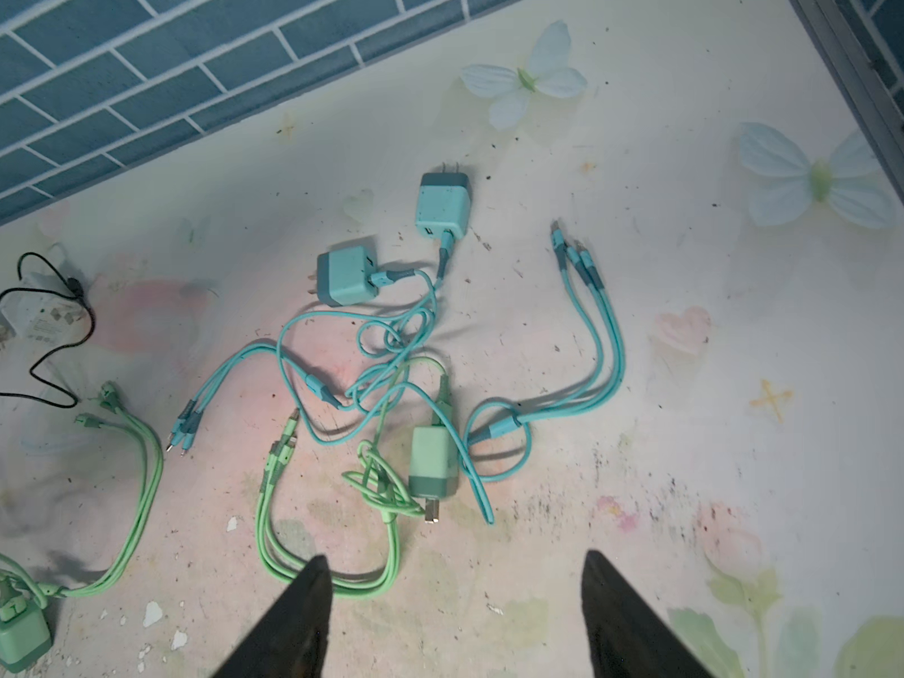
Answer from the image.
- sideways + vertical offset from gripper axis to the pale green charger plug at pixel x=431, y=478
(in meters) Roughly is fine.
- Left 0.01 meters; down 0.10 meters
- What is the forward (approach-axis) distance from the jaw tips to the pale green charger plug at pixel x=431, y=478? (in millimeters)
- Approx. 132 millimeters
